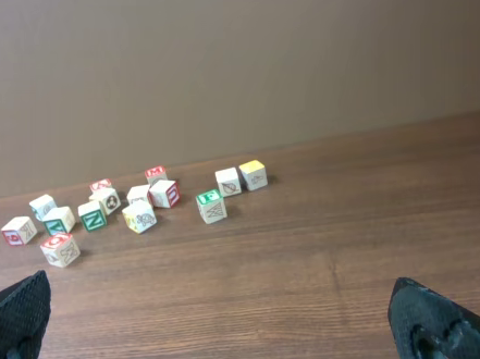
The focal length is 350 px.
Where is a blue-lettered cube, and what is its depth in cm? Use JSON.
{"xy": [90, 213], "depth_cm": 50.3}
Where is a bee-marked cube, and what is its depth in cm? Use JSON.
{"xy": [60, 247], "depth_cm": 43.2}
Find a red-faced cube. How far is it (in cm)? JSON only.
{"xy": [163, 190], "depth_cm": 50.6}
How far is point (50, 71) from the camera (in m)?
0.582
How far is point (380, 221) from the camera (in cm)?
39.0
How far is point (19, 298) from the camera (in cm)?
8.1
